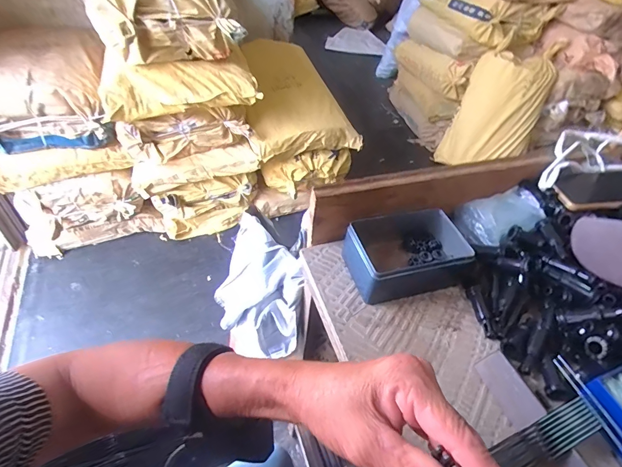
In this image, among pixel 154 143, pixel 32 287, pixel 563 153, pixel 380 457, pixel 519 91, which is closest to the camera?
pixel 380 457

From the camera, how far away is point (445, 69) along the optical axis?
2018mm

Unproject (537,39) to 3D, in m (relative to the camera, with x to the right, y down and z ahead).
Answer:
(1.139, -0.977, 1.915)

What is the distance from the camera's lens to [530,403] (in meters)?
0.40

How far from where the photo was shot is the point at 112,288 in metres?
1.39

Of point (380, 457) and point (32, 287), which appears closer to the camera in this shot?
point (380, 457)

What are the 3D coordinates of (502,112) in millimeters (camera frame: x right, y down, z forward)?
(955, -604, 1899)

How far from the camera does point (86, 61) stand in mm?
1115

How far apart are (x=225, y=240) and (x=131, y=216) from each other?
362 mm

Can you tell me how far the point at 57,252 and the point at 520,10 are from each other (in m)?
2.26

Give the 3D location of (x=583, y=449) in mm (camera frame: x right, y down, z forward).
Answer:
(278, 220, 387)

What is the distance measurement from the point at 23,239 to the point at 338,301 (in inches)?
54.68

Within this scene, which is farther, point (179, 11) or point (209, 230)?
point (209, 230)

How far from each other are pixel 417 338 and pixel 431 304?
5.8 cm

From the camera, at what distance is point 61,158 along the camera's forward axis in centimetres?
120.7

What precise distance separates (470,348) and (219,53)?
1029 millimetres

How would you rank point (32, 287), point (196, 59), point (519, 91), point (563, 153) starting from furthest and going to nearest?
point (519, 91) > point (32, 287) > point (196, 59) > point (563, 153)

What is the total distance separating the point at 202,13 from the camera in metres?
1.05

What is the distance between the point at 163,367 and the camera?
278 mm

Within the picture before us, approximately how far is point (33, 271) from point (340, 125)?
4.095 feet

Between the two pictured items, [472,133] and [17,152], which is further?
[472,133]

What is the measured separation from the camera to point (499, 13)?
178.3 cm

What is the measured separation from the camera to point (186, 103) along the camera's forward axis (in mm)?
1145
